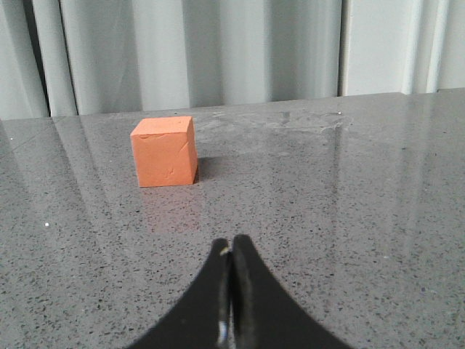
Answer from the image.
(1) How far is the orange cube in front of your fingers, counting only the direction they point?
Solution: About 26.3 cm
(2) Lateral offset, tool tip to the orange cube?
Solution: Left by 7.6 cm
